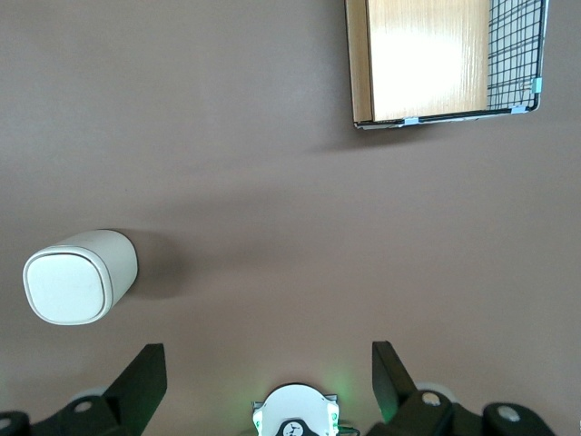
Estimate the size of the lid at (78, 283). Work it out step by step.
Physical size ≈ 13.1 cm
Opposite edges: (25, 289), (110, 281)
Size in the image = √((110 − 25)² + (289 − 281)²) = 85 px
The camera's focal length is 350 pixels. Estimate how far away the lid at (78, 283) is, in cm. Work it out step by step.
Depth = focal length × physical size ÷ size in the image = 350 × 13.1 ÷ 85 = 53.9 cm
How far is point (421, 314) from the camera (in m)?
0.72
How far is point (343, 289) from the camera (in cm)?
70.0
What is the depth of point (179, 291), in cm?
69.5
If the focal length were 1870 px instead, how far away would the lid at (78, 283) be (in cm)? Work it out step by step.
Depth = focal length × physical size ÷ size in the image = 1870 × 13.1 ÷ 85 = 288.2 cm
